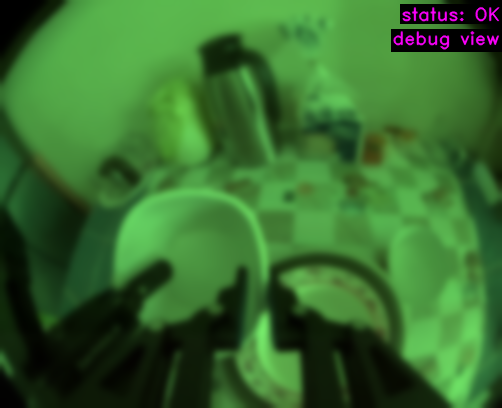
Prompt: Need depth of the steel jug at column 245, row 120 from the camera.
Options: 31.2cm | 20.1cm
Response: 31.2cm

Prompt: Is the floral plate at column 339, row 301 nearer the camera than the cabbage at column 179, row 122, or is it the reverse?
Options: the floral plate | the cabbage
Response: the floral plate

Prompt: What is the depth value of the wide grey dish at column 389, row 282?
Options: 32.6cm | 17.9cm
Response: 17.9cm

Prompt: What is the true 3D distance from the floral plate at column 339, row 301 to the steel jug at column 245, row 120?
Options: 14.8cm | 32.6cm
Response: 32.6cm

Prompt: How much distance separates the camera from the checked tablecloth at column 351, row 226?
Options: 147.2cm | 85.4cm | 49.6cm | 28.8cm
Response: 28.8cm

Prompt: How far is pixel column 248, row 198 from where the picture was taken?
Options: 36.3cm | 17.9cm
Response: 36.3cm

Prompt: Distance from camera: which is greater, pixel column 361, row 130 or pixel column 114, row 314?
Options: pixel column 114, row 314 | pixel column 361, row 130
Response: pixel column 361, row 130

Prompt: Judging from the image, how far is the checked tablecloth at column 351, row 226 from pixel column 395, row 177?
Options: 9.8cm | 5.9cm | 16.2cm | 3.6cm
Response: 16.2cm

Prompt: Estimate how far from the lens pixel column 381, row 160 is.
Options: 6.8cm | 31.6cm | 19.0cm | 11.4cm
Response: 31.6cm

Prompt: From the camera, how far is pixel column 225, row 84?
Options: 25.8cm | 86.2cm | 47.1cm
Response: 25.8cm

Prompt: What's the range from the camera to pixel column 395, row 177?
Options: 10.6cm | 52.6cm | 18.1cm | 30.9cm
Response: 30.9cm

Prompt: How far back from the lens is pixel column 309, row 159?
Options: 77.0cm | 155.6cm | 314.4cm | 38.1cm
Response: 38.1cm

